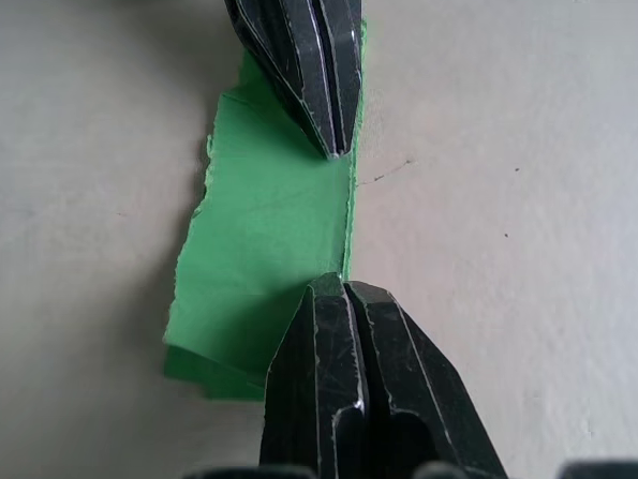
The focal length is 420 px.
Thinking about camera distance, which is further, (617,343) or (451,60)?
(451,60)

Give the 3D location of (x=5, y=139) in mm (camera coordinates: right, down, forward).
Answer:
(-81, -26, 106)

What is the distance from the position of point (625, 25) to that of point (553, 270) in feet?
0.328

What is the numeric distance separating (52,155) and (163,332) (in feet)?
0.181

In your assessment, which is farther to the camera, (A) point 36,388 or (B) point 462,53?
(B) point 462,53

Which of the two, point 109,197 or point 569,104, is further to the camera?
point 569,104

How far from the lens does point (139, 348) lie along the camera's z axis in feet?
0.315

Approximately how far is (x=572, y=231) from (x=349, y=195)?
0.067 meters

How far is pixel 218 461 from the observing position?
0.091 metres

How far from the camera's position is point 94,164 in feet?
0.354

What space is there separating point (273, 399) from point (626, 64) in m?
0.162

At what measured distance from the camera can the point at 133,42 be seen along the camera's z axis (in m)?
0.119

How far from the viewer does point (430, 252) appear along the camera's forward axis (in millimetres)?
114

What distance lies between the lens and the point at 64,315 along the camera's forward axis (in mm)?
96

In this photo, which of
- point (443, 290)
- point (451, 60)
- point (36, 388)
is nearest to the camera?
point (36, 388)

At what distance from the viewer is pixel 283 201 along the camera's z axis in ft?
0.365

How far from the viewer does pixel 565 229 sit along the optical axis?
12.2 cm

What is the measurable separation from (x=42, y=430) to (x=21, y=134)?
7.3 cm

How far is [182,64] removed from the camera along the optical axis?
0.120 meters

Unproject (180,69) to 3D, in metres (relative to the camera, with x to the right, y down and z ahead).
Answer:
(-0.040, -0.049, 0.119)

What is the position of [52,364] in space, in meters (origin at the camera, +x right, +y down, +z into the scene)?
(-0.060, 0.028, 0.093)

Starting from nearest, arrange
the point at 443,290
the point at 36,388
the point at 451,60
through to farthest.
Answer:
the point at 36,388
the point at 443,290
the point at 451,60

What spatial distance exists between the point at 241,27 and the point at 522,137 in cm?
8.9
